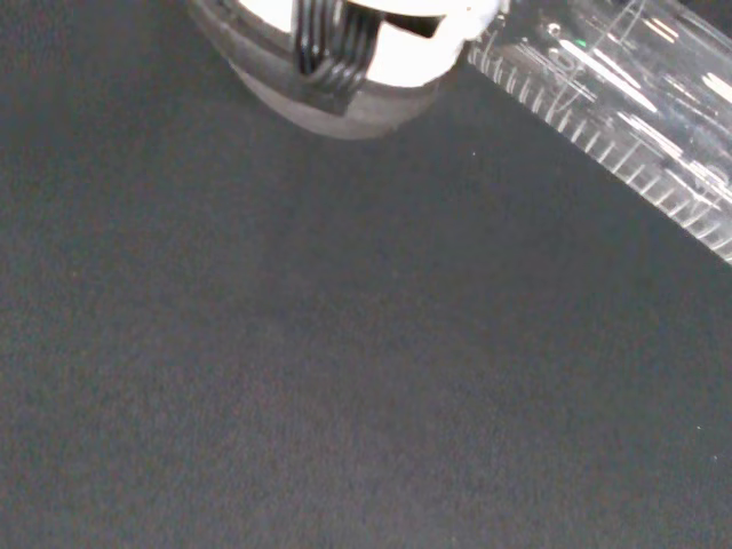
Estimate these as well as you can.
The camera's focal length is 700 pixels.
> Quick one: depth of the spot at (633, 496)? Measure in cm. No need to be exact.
27
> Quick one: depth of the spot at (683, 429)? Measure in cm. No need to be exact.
27
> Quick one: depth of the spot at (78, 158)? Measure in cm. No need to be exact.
30
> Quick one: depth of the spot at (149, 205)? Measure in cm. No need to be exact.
30
